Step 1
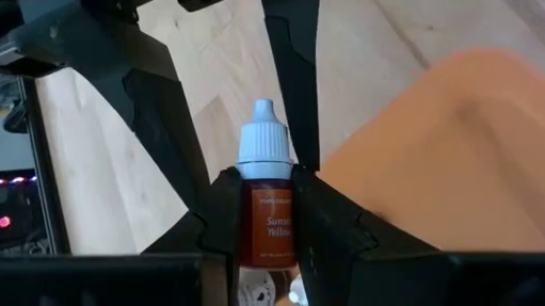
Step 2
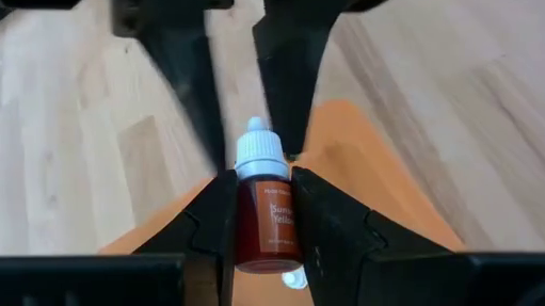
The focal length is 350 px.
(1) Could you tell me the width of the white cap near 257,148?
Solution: Roughly 1.4 cm.
